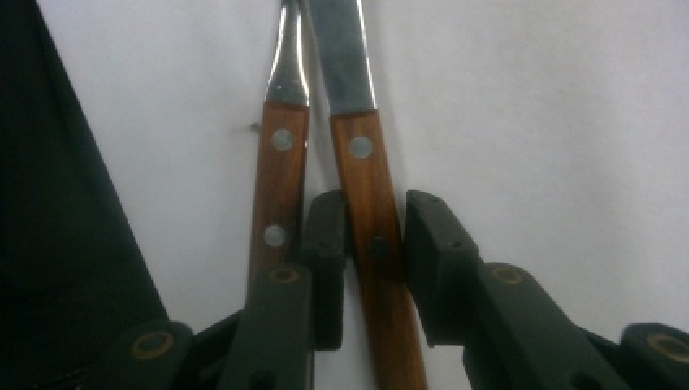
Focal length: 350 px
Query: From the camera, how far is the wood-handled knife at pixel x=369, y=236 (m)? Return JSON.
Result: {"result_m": 0.089}
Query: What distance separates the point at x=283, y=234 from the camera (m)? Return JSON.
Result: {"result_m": 0.087}
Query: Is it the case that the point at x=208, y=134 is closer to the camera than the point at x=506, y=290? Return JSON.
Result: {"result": false}
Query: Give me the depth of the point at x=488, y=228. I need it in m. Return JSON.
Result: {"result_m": 0.116}
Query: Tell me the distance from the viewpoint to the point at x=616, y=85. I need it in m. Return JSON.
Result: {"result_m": 0.116}
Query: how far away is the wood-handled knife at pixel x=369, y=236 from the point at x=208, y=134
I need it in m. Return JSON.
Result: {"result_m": 0.058}
